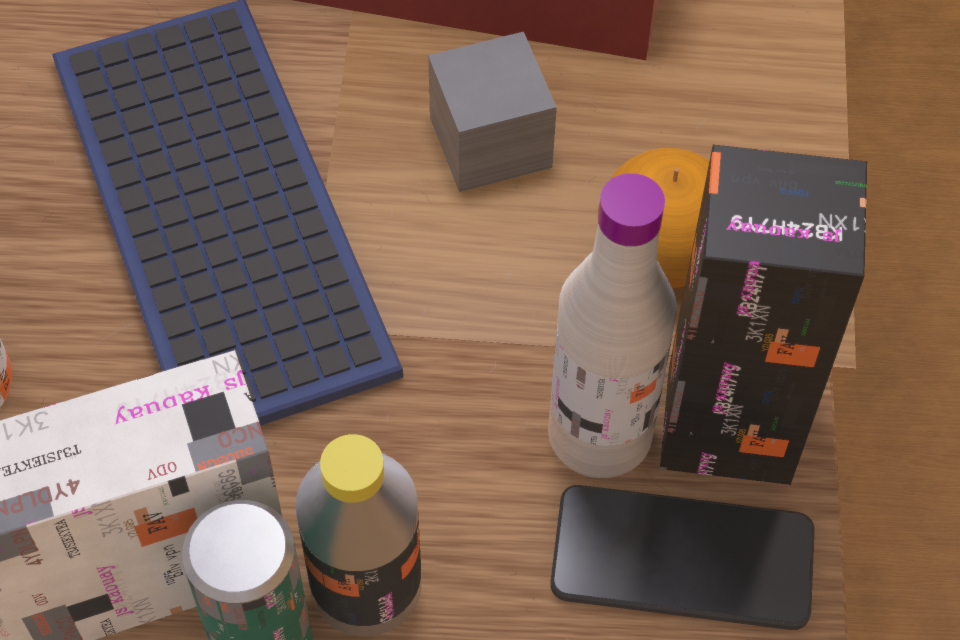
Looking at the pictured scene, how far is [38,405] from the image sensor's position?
103.6cm

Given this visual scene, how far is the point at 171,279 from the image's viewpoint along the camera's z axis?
106.2 cm

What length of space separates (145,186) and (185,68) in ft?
0.307

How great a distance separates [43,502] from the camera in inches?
33.04

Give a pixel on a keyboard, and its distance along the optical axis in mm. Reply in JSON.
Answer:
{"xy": [225, 211], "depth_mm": 1086}

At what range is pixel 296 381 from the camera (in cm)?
102.6

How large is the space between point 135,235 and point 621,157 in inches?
12.01

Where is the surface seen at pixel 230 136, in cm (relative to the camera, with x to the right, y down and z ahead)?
(-15.5, -11.4, 111.6)

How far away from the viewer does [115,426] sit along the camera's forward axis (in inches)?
33.87

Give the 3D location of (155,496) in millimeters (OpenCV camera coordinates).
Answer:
(-154, 84, 852)

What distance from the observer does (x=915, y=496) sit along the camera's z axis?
1.992m

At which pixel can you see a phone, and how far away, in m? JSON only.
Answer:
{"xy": [684, 557], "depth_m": 0.980}

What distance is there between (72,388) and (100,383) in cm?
1.6

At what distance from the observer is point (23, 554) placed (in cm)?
85.4

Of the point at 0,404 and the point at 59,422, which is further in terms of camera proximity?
the point at 0,404

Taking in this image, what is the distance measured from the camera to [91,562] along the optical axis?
2.906 feet

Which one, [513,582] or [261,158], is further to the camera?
[261,158]

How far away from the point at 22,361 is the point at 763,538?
439mm

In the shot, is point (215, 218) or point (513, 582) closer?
point (513, 582)
